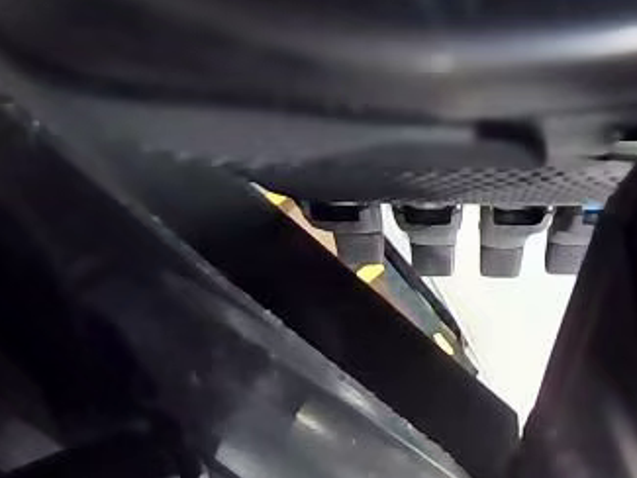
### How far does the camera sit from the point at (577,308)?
Around 2.3 in.

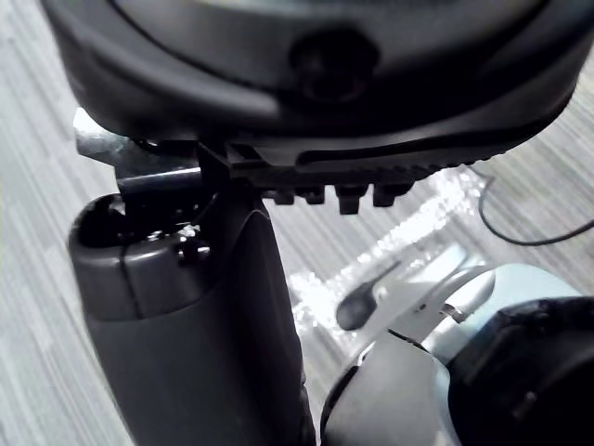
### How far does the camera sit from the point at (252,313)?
Around 2.4 in.

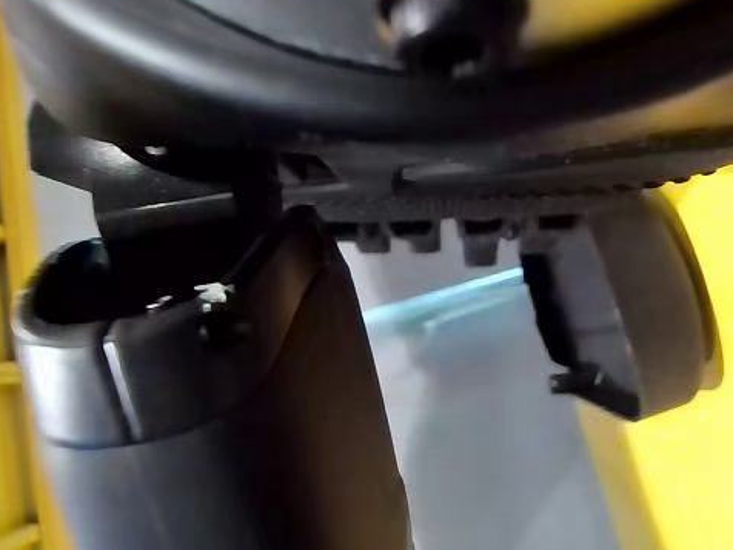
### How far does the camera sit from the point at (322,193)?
Around 3.1 in.

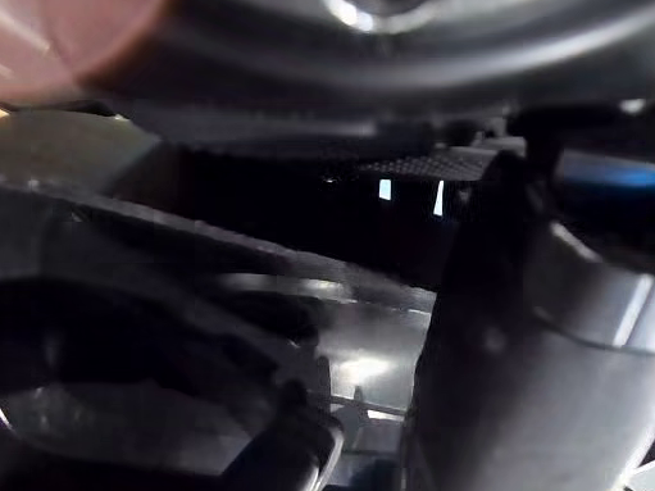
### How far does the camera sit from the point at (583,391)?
Around 1.8 in.

